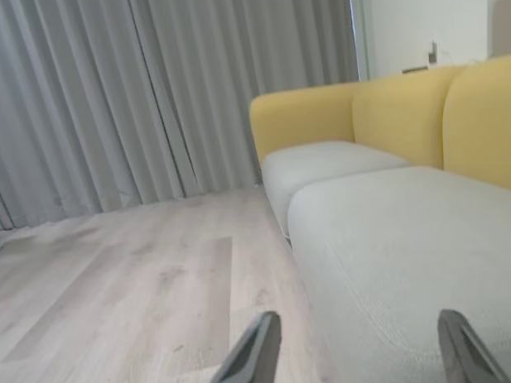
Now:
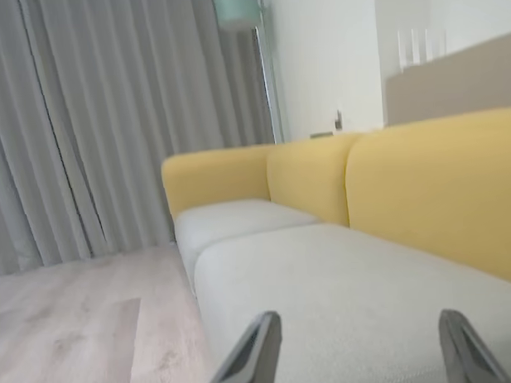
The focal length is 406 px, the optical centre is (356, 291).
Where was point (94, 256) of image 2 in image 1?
[186, 195]
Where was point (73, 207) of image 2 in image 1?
[167, 147]
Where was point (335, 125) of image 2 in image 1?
[429, 58]
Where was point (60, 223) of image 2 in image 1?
[156, 163]
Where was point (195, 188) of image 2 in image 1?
[280, 129]
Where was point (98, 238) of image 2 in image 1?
[190, 179]
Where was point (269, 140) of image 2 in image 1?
[353, 76]
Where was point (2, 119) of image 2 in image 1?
[102, 60]
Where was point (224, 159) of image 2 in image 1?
[308, 98]
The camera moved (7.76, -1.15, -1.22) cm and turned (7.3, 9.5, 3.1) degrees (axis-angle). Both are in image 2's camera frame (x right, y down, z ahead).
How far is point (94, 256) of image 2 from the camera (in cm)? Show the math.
In image 1: (186, 195)
Lens distortion: small
Without the rotation = (186, 195) rotated by (-7.3, -9.5, -3.1) degrees = (101, 254)
Shift in x = 101 - 94 = 7 px, too small to triangulate
Depth ~ 304.1 cm
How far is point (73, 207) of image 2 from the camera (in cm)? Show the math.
In image 1: (167, 147)
Lens distortion: too large to triangulate
Depth ~ 290.8 cm
